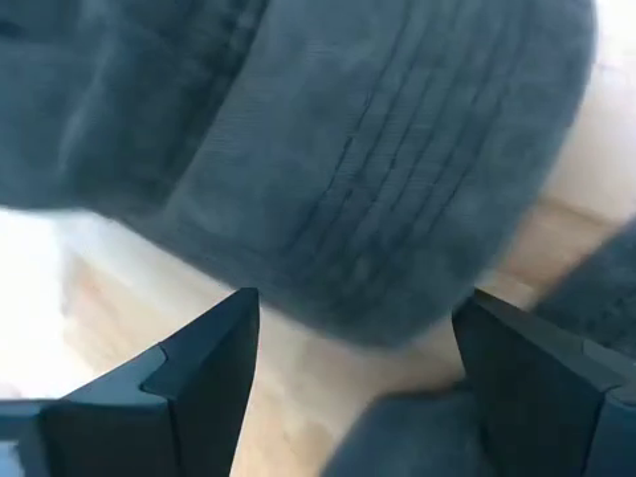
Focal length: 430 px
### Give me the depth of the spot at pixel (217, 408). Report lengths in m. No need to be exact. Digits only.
0.07

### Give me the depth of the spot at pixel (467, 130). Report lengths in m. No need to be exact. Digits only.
0.10

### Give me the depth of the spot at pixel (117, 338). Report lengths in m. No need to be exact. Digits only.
0.20

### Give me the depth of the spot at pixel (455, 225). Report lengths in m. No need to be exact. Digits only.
0.10

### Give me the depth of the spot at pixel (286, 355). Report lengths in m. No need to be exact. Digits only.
0.16

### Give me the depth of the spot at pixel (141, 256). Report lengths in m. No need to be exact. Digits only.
0.19

